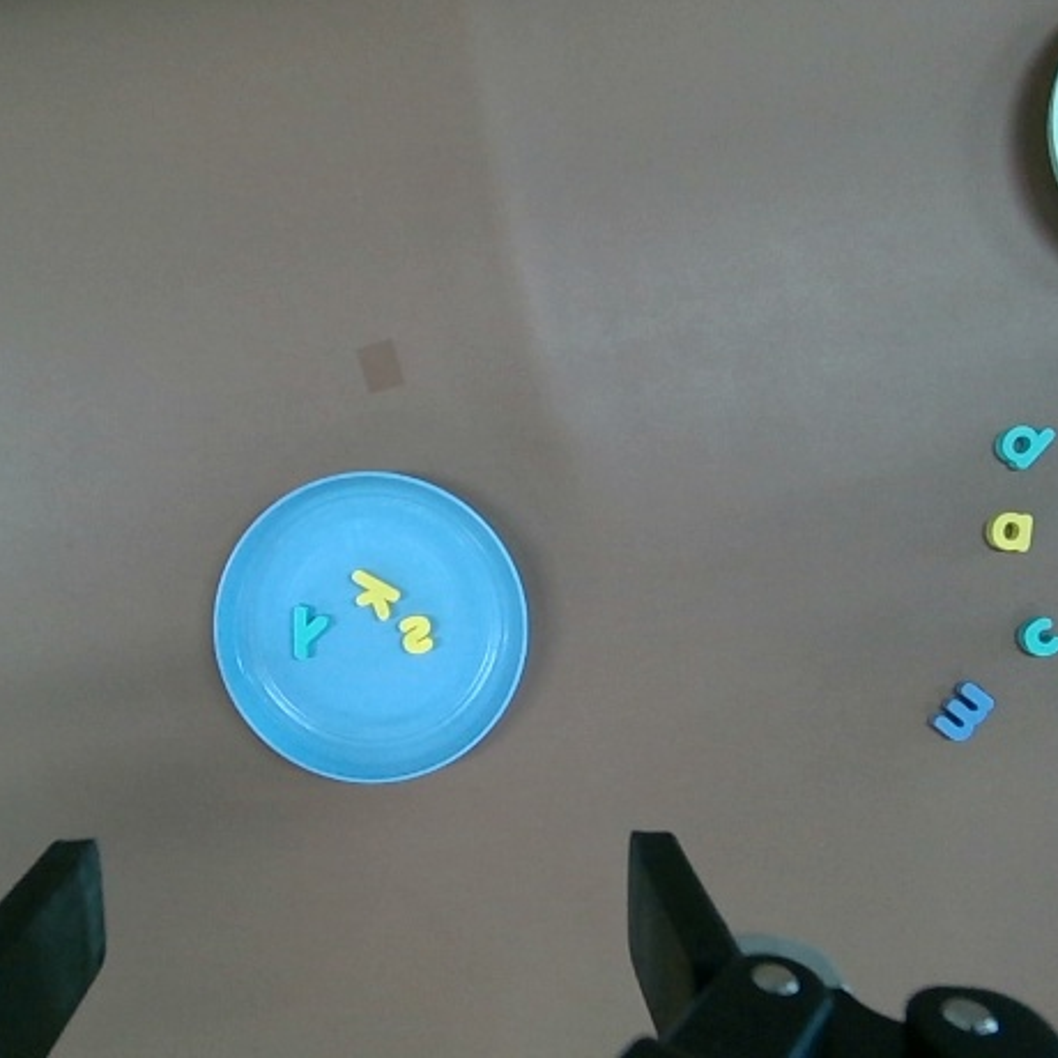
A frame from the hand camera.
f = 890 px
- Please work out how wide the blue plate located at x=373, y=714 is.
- 19.8 cm
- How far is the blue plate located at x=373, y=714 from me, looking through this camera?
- 58.1 cm
